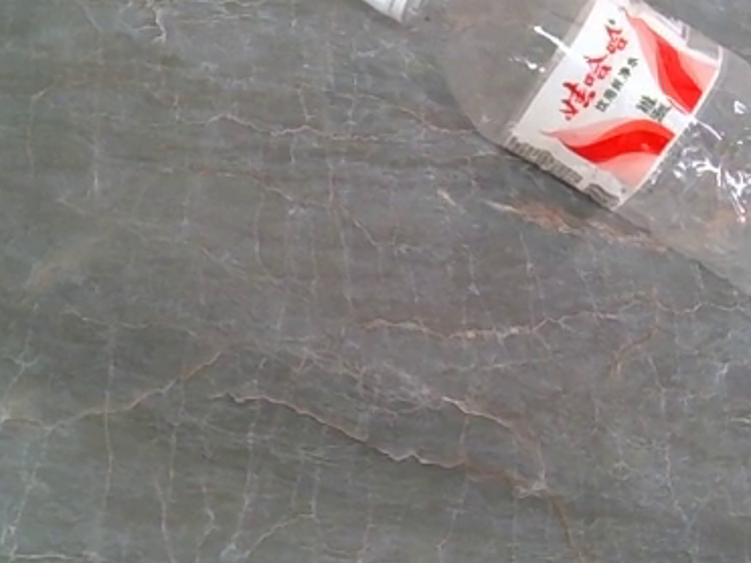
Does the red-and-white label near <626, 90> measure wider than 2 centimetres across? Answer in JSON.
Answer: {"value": true}
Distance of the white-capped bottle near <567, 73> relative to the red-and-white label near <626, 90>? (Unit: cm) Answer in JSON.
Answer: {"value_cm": 1.9}
